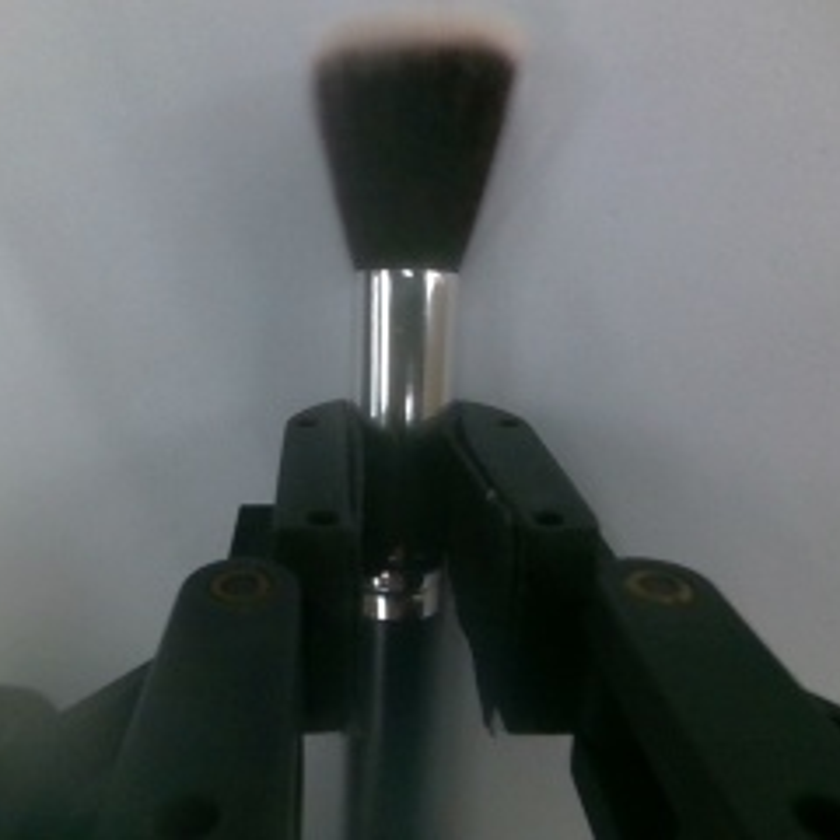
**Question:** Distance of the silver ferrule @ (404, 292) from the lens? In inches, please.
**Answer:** Roughly 3.3 inches.

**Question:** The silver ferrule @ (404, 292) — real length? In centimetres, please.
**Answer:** Estimated 1.8 centimetres.

